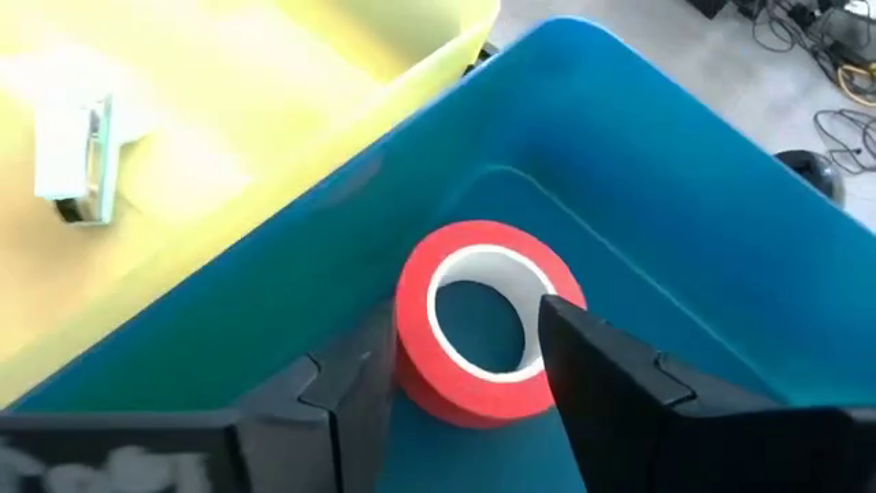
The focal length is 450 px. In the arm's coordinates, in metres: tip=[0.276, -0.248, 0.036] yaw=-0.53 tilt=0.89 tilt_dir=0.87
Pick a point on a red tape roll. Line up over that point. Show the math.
Red tape roll: at (478, 329)
Spot straight below the gripper: (460, 343)
Offset right in the image ≈ 0.014 m
Offset up in the image ≈ 0.013 m
Image right, in the arm's axes = (cos(yaw), sin(yaw)) = (cos(-0.53), sin(-0.53)) = (0.863, -0.506)
Image up, in the arm's axes = (-sin(yaw), cos(yaw)) = (0.506, 0.863)
Move = offset right · image right + offset up · image up = 0.014 · (0.863, -0.506) + 0.013 · (0.506, 0.863) = (0.019, 0.004) m
Target = tip + move = (0.276, -0.248) + (0.019, 0.004) = (0.295, -0.244) m
Distance to move = √(0.019² + 0.004²) = 0.019 m
Lined up before moving (within 0.02 m)? 0.019 < 0.02, so yes
